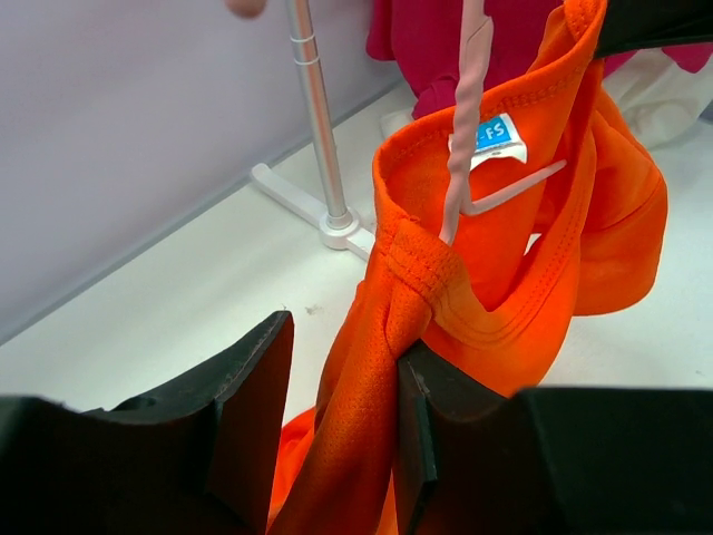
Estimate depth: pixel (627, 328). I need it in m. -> 0.479 metres.
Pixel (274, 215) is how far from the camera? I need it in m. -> 0.647 metres.
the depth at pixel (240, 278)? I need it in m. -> 0.592 metres.
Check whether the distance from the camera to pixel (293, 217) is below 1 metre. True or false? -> True.
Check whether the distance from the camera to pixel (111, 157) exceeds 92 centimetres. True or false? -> False.
